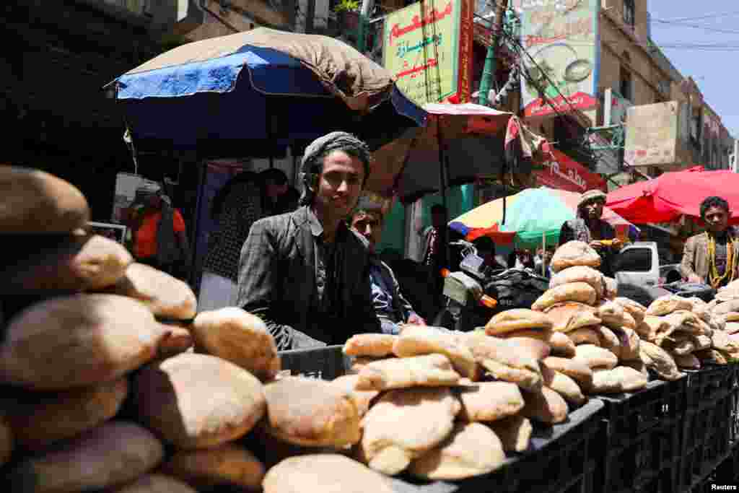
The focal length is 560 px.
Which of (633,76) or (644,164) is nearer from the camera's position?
(644,164)

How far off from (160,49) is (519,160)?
5303mm

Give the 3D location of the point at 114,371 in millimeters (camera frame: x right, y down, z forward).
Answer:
(-364, 178, 802)

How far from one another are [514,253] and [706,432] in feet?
26.5

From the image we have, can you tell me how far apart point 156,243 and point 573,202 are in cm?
622

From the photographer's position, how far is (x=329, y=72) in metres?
3.55

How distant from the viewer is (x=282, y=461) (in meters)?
1.00

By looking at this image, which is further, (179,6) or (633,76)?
(633,76)

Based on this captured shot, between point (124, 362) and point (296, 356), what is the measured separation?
115 centimetres

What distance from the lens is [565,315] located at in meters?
2.01

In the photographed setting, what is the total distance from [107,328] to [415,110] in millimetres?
3880

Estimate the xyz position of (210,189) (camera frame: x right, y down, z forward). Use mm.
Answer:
(-2164, -775, 7648)

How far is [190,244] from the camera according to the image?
6902mm

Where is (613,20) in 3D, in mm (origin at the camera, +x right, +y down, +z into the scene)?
(9276, -8603, 21422)

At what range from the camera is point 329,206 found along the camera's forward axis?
8.13ft

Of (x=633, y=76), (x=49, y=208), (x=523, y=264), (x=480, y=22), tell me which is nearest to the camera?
(x=49, y=208)

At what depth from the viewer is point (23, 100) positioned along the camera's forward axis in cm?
632

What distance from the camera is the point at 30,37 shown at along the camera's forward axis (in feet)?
21.1

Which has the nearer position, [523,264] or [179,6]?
[179,6]

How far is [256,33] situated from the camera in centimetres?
397

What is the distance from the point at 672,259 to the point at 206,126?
2092 cm

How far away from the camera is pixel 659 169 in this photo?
90.4 feet

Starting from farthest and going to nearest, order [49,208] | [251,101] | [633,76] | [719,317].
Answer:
1. [633,76]
2. [251,101]
3. [719,317]
4. [49,208]
